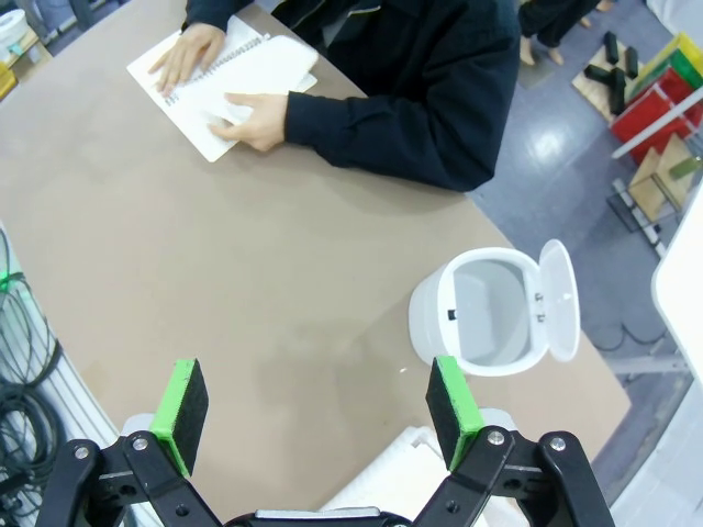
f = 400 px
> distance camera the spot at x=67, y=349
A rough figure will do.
It's about 47 cm away.
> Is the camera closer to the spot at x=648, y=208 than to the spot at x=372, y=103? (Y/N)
N
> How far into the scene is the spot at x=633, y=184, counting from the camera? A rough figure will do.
The spot at x=633, y=184 sits about 142 cm away.
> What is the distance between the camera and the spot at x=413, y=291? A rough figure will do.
It's about 52 cm away.
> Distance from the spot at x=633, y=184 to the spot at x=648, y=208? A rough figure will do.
About 14 cm.
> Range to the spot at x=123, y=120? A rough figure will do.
Looks like 54 cm.
